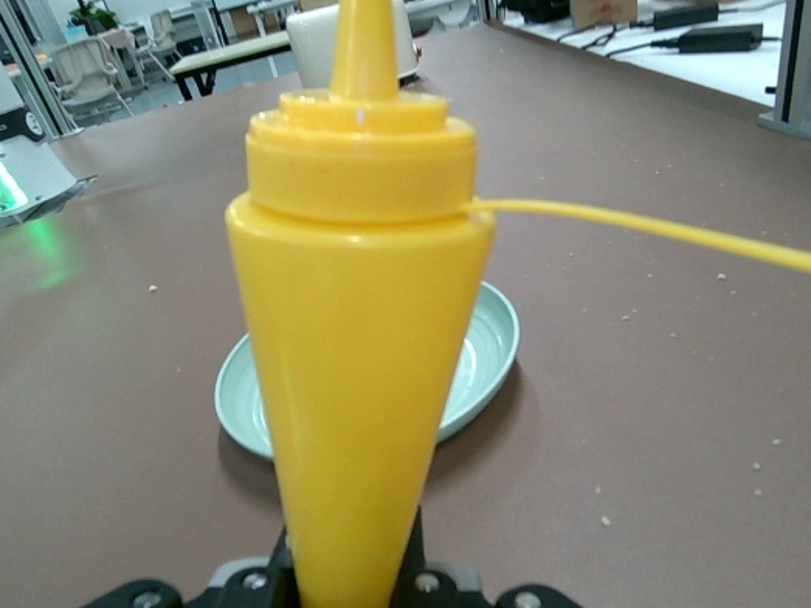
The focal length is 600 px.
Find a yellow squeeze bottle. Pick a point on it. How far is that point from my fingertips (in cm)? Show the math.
Where the fingertips would meet: at (359, 538), depth ≈ 16.4 cm
Yellow squeeze bottle: at (358, 247), depth ≈ 7.1 cm
Ahead = object depth - fingertip depth = 7.1 - 16.4 = -9.3 cm
Right of the fingertips ≈ 0.6 cm
Down from the fingertips ≈ -6.8 cm
Straight-line distance = sqrt(ahead^2 + right^2 + down^2) = sqrt((-9.3)^2 + 0.6^2 + (-6.8)^2) = 11.5 cm
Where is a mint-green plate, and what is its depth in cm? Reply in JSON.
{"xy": [490, 348], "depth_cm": 38.6}
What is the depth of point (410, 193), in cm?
7.2
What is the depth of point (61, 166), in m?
1.016
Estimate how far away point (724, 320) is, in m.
0.373
